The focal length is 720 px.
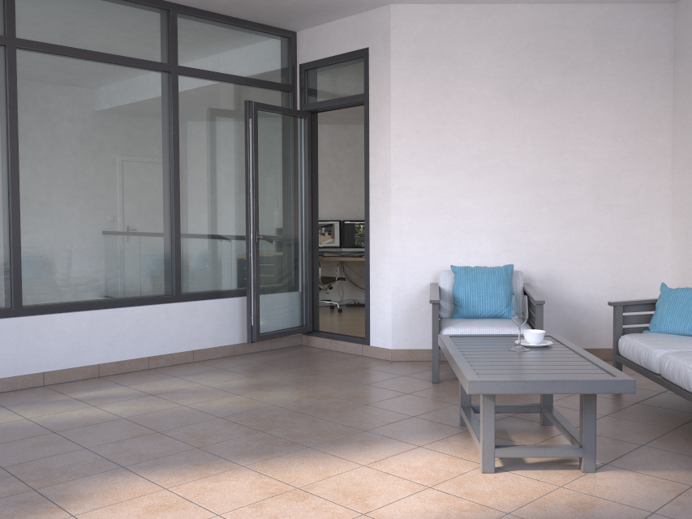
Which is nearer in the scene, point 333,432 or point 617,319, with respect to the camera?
point 333,432

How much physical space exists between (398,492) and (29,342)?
3180mm

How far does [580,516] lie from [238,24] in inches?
194

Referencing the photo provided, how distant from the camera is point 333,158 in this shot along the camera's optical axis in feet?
35.0

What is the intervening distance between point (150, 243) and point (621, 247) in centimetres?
379

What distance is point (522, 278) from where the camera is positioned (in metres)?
5.59

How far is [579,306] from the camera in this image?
5842 mm

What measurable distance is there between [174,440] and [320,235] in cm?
691

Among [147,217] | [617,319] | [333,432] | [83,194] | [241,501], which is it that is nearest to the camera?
[241,501]

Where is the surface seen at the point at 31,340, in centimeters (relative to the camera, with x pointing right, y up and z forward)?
(-218, -56, 508)

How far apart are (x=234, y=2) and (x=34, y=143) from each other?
1893 mm

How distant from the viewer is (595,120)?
5759 mm

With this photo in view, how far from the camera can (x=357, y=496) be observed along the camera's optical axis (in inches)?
118

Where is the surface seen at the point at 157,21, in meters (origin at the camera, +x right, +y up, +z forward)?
(-1.48, 1.88, 5.71)

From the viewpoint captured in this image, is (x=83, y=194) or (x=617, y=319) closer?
(x=617, y=319)

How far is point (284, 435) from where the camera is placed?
3890mm

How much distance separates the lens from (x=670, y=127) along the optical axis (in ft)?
18.8

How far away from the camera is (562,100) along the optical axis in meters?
5.76

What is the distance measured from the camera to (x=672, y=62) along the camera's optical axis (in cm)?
572

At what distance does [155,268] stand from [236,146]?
1.29 metres

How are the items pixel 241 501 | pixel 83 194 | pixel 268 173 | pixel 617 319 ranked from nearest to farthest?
pixel 241 501 → pixel 617 319 → pixel 83 194 → pixel 268 173

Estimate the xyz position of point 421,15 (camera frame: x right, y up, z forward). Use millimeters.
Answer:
(609, 1973, 5767)

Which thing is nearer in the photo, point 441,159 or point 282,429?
point 282,429
